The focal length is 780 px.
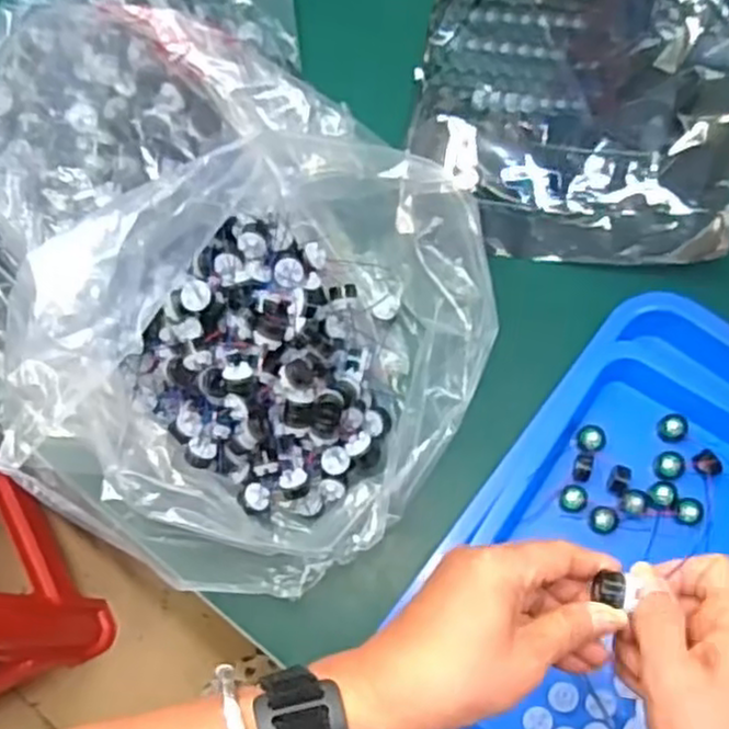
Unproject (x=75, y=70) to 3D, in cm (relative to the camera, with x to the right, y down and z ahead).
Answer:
(-23.2, -22.7, 66.2)

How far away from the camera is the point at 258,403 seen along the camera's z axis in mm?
575

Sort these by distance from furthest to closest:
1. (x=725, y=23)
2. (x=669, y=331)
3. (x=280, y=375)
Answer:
(x=725, y=23) > (x=669, y=331) > (x=280, y=375)

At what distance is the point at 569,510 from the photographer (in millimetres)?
595

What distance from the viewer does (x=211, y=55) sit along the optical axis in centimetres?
61.9

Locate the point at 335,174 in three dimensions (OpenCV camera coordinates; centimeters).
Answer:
(-2.3, -13.5, 61.6)

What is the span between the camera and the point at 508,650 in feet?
1.05

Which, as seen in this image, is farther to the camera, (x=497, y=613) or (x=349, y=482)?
(x=349, y=482)

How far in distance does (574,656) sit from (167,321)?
0.38 m

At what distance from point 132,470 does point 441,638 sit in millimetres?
315

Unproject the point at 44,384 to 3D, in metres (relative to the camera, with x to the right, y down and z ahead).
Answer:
(-0.204, 0.015, 0.492)

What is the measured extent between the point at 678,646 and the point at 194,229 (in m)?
0.37

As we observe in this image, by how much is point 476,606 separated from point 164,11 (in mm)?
501

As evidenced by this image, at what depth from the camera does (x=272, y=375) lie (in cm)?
57.9

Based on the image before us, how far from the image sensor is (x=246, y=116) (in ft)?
2.04

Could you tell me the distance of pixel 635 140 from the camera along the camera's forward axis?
0.67 metres

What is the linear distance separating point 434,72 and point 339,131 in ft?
0.43

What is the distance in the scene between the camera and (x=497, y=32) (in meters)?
0.71

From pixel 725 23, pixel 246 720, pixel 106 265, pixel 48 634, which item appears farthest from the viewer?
pixel 48 634

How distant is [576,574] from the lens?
35.9 centimetres

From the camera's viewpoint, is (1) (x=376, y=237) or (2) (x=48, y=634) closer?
(1) (x=376, y=237)

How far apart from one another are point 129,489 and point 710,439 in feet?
1.42

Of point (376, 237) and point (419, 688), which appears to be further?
point (376, 237)
